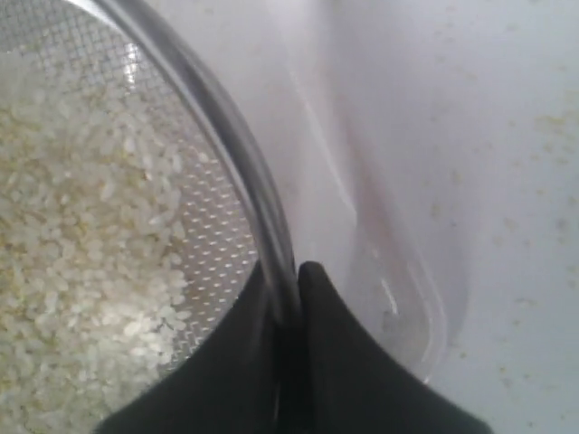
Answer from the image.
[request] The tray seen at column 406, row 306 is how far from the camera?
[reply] Roughly 16.2 cm from the viewpoint.
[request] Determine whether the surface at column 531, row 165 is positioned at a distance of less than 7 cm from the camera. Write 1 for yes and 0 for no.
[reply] 0
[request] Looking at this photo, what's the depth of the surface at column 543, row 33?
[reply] Looks like 14.2 cm.
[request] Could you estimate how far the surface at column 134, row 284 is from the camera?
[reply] Maybe 13.4 cm.
